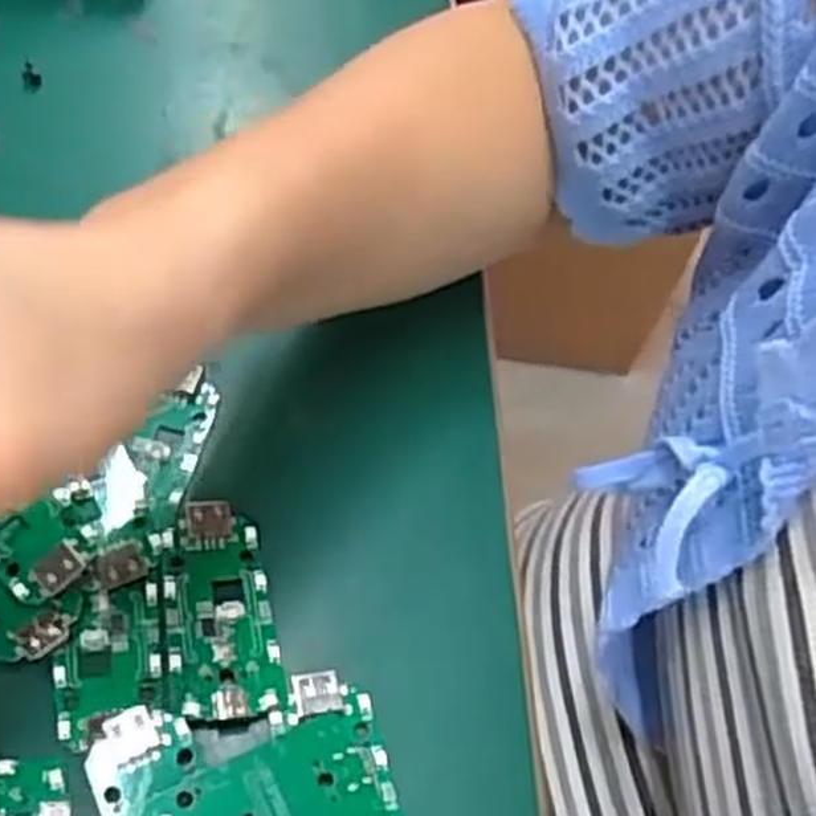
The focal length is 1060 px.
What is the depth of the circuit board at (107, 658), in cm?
29.9
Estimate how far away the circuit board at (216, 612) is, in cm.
30.2
